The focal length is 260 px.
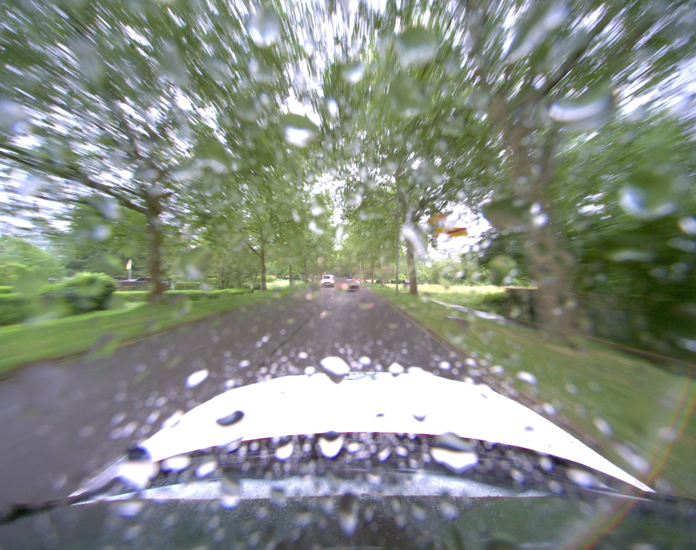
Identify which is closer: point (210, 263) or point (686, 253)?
point (686, 253)

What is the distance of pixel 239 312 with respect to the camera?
37.7 feet

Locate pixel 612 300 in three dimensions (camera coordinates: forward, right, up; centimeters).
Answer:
(1140, 1136, -117)

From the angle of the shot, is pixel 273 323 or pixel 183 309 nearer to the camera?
pixel 273 323

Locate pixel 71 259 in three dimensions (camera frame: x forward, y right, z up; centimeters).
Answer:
(4750, -5141, 243)

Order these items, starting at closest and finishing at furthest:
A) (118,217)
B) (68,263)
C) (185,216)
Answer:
(118,217) < (185,216) < (68,263)

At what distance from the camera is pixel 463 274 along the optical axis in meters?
20.3

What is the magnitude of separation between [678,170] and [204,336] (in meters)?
11.7

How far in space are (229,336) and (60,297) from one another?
1930 cm

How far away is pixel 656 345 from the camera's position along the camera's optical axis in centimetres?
849

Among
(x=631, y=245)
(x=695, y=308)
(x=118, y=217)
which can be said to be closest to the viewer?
(x=695, y=308)

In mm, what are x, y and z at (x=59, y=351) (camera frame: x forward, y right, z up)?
(4989, -5614, -1480)

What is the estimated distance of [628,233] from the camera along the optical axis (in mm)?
8033

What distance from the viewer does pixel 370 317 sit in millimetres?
9667

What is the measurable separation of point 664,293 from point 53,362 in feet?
51.0

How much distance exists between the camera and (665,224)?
767 cm

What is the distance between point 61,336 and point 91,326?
1.28 meters

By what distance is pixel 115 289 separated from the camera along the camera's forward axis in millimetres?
21345

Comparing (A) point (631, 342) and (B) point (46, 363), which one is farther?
(A) point (631, 342)

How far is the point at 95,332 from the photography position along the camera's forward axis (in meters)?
6.38

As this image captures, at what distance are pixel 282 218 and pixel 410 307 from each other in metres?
17.2

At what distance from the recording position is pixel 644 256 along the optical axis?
7770 mm

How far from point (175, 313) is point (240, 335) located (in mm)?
4222
